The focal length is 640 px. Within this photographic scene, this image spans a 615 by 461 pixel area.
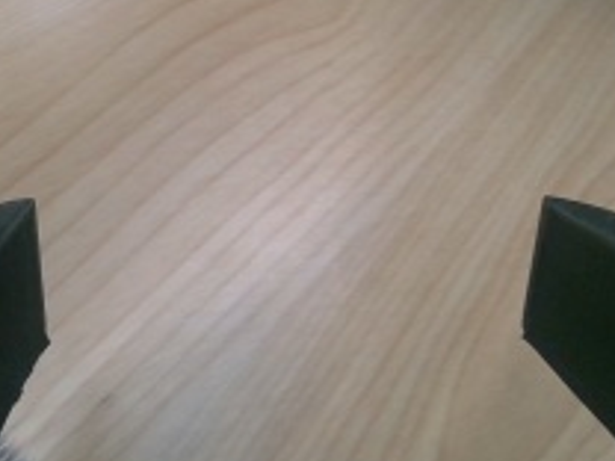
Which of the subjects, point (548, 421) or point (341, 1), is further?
point (341, 1)

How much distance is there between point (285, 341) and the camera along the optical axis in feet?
0.473

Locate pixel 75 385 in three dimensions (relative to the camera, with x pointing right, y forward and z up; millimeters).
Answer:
(-49, 130, -33)

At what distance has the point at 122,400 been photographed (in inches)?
5.15

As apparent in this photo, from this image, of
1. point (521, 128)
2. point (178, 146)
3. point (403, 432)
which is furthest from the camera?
point (521, 128)

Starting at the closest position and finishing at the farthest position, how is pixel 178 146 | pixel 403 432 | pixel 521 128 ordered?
pixel 403 432, pixel 178 146, pixel 521 128

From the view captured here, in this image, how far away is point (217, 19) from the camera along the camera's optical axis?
0.607ft

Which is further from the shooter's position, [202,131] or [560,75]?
[560,75]

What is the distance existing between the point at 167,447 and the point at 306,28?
12.3 cm

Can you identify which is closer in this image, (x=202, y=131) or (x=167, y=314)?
(x=167, y=314)

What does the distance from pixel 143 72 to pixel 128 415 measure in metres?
0.092

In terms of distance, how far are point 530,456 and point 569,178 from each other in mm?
74

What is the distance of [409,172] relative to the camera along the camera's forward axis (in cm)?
17.1

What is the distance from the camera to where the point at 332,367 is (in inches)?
5.65

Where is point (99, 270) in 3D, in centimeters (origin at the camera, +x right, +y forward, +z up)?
(-4.8, 14.3, -0.9)

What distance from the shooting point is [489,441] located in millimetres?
143

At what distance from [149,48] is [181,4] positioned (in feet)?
0.067

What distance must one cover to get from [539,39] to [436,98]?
1.70 inches

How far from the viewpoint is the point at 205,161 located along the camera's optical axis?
0.530 feet

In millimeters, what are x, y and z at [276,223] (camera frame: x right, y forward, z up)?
(-8, 157, 2)

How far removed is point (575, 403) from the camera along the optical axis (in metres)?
0.151

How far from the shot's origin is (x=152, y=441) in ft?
0.421

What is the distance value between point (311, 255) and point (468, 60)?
8.2cm
